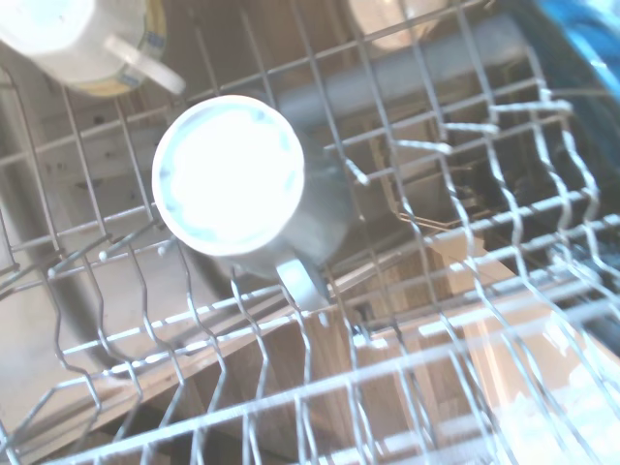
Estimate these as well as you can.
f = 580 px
Pick the nearer of the surface at (126, 137) and the surface at (114, 49). Use a full sentence.
Of the surface at (126, 137) and the surface at (114, 49), nearest the camera position is the surface at (114, 49).
Quick one: depth of the surface at (29, 39) in centimetres? Use a full sentence.
Measured from the camera, the surface at (29, 39) is 28.6 cm away.
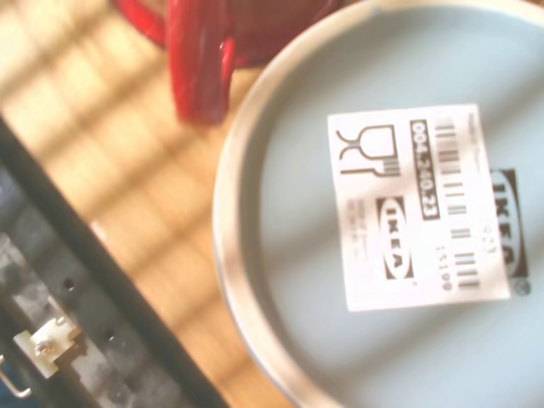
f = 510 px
Quick one: depth of the surface at (462, 123) in centimetres? Use a full sentence.
Measured from the camera, the surface at (462, 123) is 15.2 cm away.
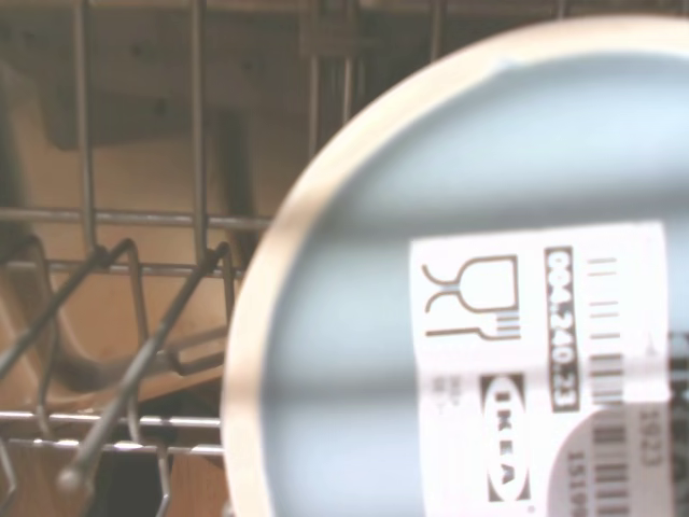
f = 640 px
Quick one: depth of the surface at (333, 40) in centimetres? Use a full sentence.
Measured from the camera, the surface at (333, 40) is 17.3 cm away.
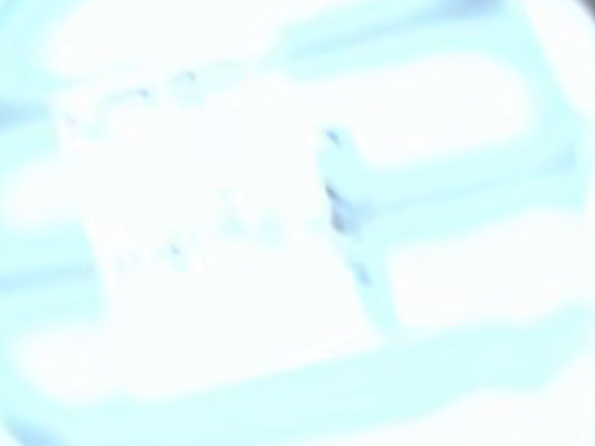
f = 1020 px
Quick one: depth of the surface at (132, 238) in centimetres? Use a full sentence.
Measured from the camera, the surface at (132, 238) is 10.7 cm away.
